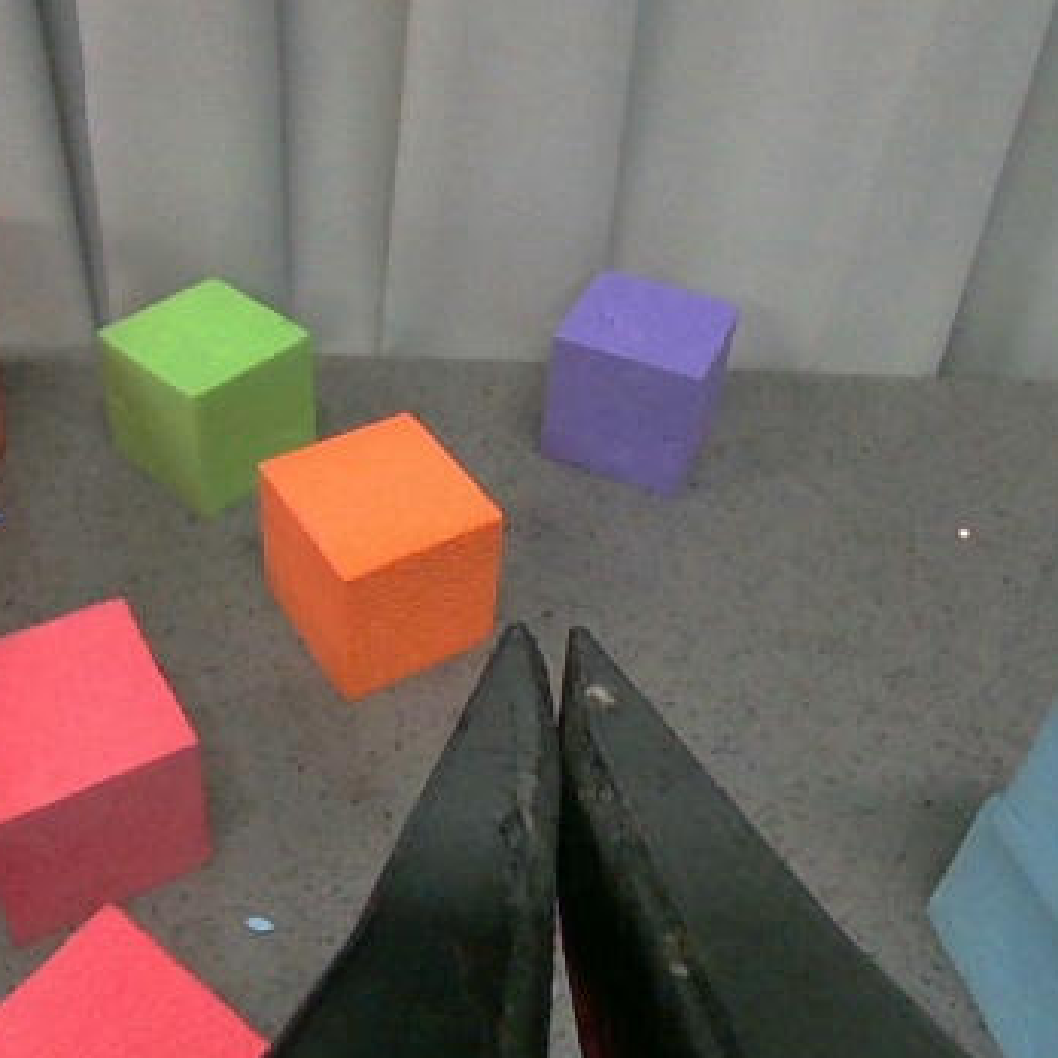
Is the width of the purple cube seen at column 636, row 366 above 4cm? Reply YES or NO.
YES

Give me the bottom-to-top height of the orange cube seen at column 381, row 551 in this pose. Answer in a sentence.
I'd say 6cm.

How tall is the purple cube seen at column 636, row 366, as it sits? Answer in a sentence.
It stands 6cm high.

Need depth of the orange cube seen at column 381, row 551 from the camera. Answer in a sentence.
The depth is 38cm.

